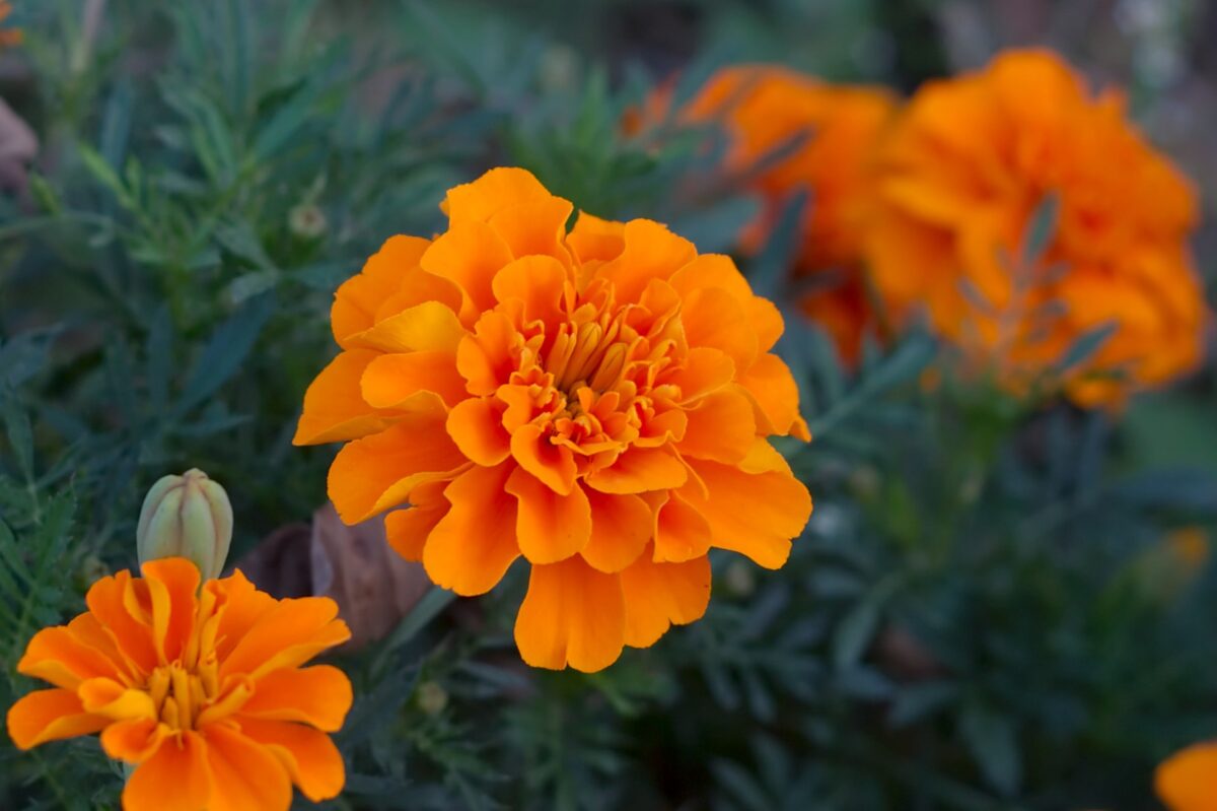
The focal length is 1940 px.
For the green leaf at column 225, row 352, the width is 0.5 centimetres.
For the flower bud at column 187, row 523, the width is 1.1 centimetres.
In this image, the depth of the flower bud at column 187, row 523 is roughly 19.5 centimetres.
